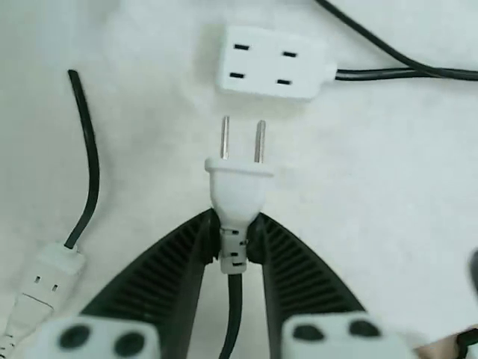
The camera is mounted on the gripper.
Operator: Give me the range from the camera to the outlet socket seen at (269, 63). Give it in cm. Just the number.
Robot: 15.0
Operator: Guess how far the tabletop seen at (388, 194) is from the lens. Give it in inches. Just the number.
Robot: 7.8
